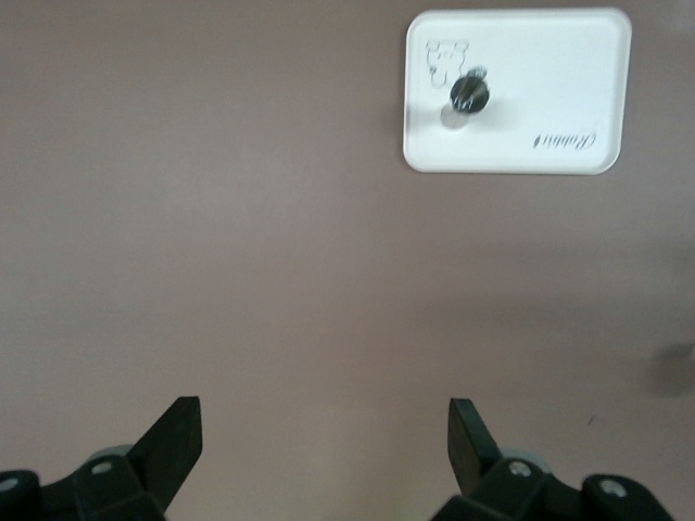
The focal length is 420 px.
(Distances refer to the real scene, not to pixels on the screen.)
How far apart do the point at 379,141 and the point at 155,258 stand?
0.399 meters

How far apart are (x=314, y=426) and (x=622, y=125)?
65.7 centimetres

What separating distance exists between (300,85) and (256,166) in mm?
137

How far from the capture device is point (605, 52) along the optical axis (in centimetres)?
59.0

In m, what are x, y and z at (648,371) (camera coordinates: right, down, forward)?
(0.463, 0.166, 0.648)

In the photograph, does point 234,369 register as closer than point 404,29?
No

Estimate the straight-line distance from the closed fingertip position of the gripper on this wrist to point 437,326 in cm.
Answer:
51.7

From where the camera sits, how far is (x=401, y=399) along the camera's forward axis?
0.678 metres

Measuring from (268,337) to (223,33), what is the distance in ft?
1.540

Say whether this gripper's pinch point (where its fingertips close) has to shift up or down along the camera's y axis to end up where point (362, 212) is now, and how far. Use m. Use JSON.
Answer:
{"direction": "up", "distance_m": 0.143}

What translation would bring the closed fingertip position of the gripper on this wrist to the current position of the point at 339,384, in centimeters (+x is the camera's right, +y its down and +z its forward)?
(-0.8, 13.2, 51.7)

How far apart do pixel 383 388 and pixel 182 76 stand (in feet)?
1.890

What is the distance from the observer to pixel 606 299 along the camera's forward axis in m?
0.637

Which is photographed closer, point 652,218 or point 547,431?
point 652,218

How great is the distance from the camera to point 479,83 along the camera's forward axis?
0.503 m

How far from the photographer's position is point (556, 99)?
0.603 m

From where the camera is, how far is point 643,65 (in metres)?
0.591

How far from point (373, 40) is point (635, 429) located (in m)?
0.724

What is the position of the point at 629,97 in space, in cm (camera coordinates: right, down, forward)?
(39.9, -24.1, 59.7)

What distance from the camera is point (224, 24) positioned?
0.622m

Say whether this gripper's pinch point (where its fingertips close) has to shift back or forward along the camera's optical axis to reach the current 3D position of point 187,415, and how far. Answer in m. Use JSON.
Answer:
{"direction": "back", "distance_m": 0.026}

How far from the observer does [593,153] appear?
1.997ft

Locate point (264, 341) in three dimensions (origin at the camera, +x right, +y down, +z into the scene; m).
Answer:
(-0.140, 0.123, 0.680)

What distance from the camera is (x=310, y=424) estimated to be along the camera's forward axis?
0.693 meters
